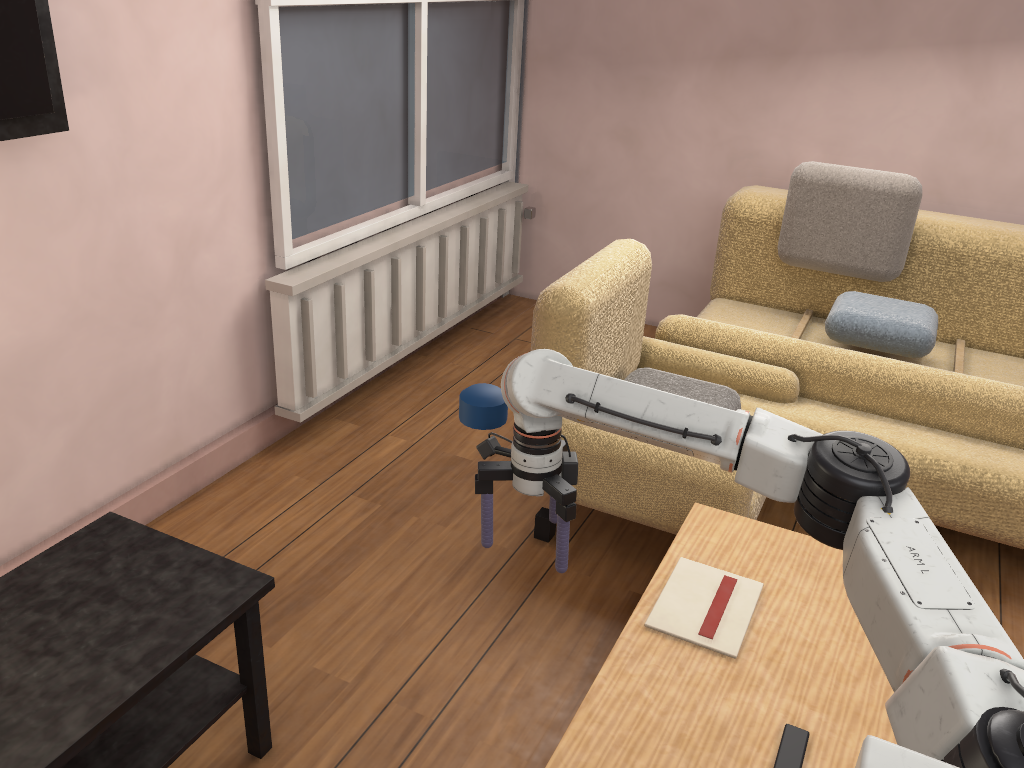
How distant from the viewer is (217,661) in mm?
2516

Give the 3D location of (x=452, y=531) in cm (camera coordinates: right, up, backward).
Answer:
(-21.4, -53.1, -314.5)

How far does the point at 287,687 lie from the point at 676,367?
185.2 cm

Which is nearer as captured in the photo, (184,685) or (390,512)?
(184,685)

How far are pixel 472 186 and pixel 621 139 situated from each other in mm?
858

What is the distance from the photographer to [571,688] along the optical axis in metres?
2.493

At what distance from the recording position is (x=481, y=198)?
461.5 centimetres

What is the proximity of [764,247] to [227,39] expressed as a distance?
99.01 inches

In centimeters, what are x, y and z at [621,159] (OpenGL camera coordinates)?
(59.8, 122.7, -477.6)

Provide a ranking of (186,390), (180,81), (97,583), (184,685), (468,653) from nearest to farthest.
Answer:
(97,583), (184,685), (468,653), (180,81), (186,390)

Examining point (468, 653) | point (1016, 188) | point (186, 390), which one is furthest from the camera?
point (1016, 188)

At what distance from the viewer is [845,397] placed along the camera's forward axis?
10.747 ft

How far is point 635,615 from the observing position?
2.098 m

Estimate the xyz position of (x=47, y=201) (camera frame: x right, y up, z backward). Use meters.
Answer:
(-1.328, 0.522, -2.500)

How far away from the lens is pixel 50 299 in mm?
2584

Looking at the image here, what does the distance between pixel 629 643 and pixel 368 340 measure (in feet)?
7.213

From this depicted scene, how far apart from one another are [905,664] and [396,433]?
3121 millimetres

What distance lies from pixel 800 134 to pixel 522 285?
181.8 centimetres

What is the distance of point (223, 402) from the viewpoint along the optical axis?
3.375 meters

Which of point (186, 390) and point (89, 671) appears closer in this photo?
point (89, 671)

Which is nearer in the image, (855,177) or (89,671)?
(89,671)

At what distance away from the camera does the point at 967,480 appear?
2.947 m

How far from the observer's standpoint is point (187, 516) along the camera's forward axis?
123.75 inches
